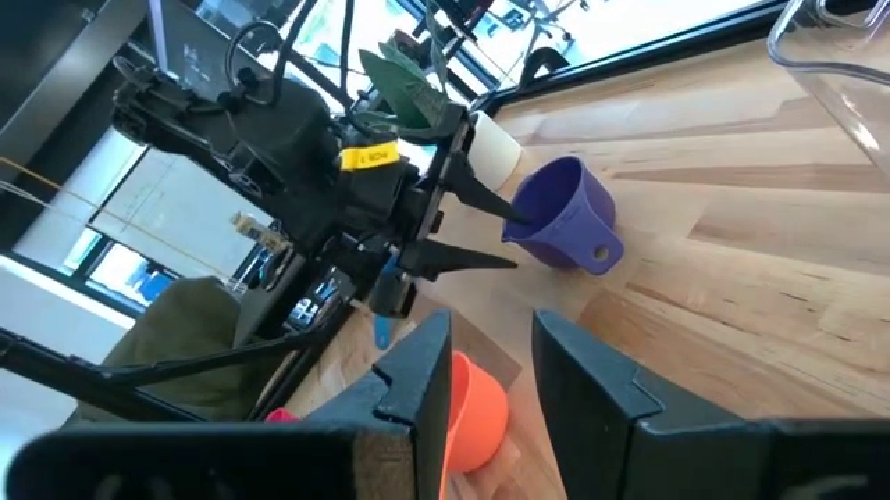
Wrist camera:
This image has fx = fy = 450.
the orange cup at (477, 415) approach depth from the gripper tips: 14.6 cm
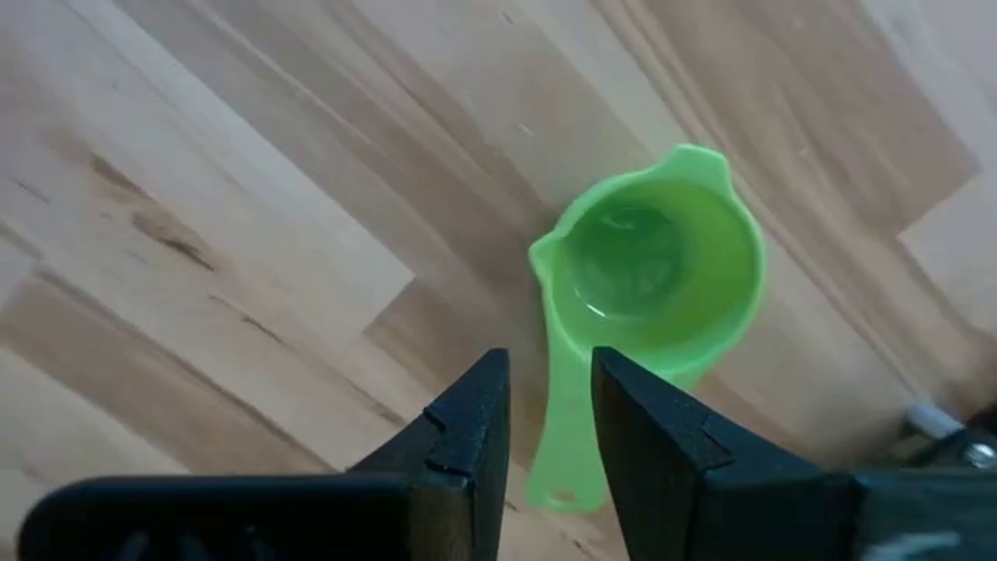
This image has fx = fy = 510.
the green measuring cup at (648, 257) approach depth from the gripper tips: 7.5 cm
